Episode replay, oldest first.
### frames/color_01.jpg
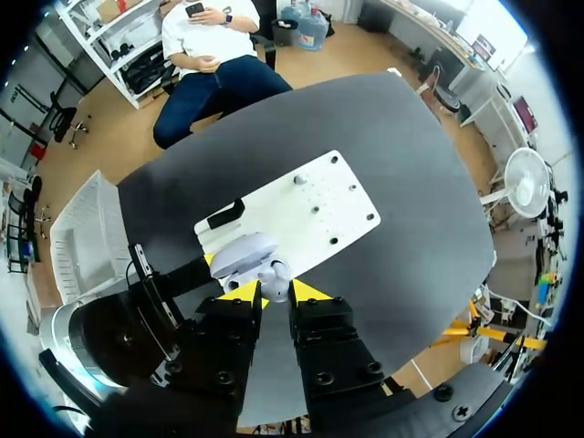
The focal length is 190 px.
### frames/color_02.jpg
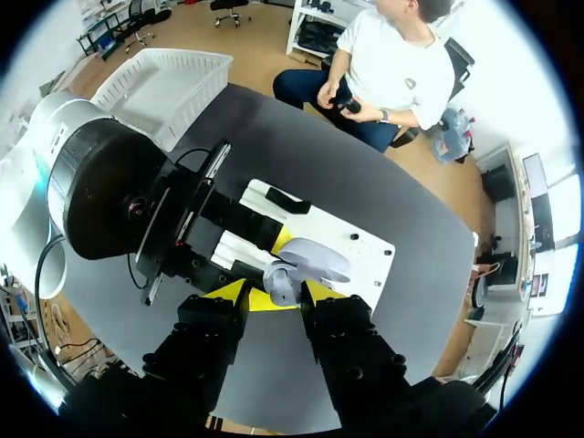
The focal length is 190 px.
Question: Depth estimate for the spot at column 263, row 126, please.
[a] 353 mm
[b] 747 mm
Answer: a

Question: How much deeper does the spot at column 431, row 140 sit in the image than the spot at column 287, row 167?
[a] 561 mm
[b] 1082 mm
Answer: b

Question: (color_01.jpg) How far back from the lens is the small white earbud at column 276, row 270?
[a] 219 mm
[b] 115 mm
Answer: b

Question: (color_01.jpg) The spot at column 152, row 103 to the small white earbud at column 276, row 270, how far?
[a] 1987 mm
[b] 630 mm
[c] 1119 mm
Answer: a

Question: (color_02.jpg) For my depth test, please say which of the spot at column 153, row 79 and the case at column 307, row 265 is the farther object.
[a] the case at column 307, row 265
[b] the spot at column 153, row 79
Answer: b

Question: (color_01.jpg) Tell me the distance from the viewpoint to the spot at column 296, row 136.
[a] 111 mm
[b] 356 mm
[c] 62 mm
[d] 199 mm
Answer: b

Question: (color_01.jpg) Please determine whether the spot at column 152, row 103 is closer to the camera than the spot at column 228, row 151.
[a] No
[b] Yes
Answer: a

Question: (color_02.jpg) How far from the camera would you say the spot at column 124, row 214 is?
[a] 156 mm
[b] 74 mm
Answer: b

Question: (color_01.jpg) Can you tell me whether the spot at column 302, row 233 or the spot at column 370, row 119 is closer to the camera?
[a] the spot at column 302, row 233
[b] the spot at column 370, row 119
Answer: a

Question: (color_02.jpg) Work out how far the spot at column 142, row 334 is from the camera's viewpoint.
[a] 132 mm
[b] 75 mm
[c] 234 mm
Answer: c

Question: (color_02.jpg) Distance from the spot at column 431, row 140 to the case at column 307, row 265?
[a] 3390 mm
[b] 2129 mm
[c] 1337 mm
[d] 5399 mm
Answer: b

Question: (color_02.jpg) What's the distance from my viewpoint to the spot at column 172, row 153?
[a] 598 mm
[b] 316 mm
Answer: b

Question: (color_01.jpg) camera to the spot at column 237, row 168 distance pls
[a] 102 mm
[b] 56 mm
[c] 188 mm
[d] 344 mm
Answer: d

